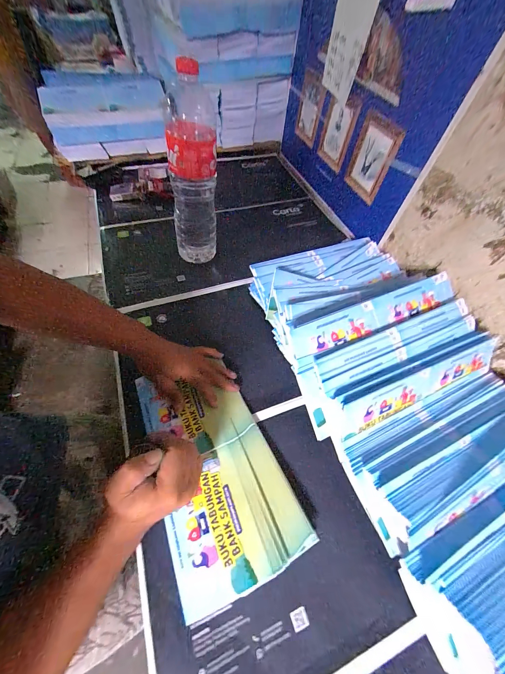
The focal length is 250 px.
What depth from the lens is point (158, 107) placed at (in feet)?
2.22

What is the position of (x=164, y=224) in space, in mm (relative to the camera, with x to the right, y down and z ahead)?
(-221, -283, 636)

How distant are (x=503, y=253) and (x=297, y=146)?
0.66 m

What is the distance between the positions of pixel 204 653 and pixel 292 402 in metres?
0.30

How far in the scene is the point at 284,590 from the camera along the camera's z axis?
0.991 feet

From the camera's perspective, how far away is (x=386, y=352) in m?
0.39

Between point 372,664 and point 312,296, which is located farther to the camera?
point 312,296

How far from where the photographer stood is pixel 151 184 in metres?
0.75

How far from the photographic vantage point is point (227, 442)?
367 mm

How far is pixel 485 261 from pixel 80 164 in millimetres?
1053

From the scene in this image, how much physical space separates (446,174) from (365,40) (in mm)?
303

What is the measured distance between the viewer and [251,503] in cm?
32.5

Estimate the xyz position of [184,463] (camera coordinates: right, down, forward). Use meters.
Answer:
(-0.072, 0.134, 0.268)

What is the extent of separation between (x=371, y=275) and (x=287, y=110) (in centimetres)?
65.7

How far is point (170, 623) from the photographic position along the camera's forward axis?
0.28 meters

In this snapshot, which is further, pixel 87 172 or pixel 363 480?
pixel 87 172

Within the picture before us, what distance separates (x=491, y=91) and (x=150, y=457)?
2.140 feet

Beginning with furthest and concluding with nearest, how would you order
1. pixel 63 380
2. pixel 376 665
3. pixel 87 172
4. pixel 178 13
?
pixel 87 172 → pixel 178 13 → pixel 63 380 → pixel 376 665

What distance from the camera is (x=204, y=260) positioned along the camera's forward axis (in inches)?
23.13

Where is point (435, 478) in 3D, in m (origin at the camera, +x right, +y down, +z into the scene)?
(0.230, 0.178, 0.318)

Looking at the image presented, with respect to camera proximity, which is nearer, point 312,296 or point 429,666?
point 429,666

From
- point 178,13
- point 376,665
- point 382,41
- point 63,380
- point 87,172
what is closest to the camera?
point 376,665

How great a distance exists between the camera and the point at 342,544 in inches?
13.01
